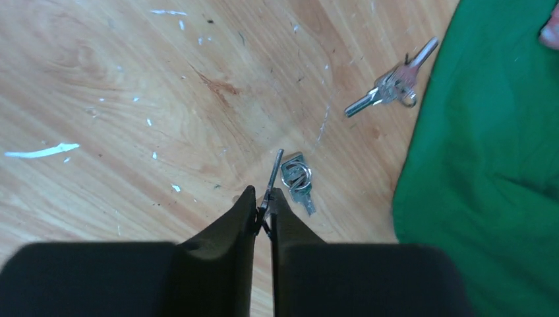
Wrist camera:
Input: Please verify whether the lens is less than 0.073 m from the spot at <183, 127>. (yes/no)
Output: no
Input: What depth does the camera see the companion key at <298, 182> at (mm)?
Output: 202 mm
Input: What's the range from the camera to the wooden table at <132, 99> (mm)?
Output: 149 mm
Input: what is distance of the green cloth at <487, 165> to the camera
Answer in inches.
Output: 9.2 in
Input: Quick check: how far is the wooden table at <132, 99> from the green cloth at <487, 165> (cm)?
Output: 26.8 cm
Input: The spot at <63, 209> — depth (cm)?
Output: 16.9 cm
